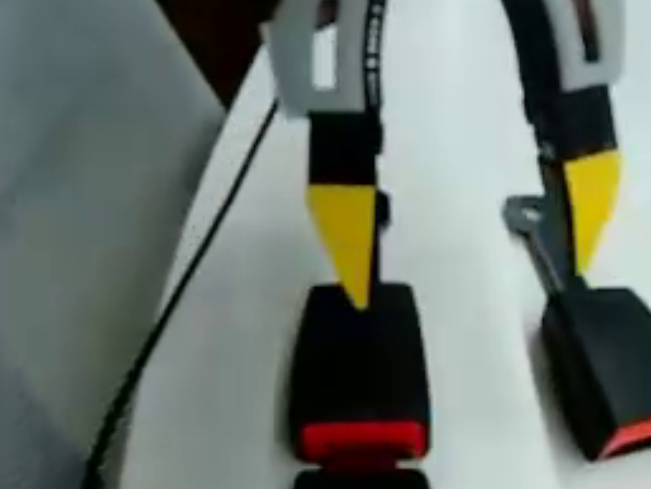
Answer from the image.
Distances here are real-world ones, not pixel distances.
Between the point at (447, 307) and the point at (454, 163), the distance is 4.5 in.
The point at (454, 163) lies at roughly 12.6 in from the camera.
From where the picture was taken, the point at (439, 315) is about 9.3 in away.
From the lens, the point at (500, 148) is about 13.0 in away.
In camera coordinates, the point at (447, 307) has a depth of 9.4 in.
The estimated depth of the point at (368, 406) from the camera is 6.8 in.
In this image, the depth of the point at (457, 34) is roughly 18.7 in.
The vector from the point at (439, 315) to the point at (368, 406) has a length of 3.0 in.
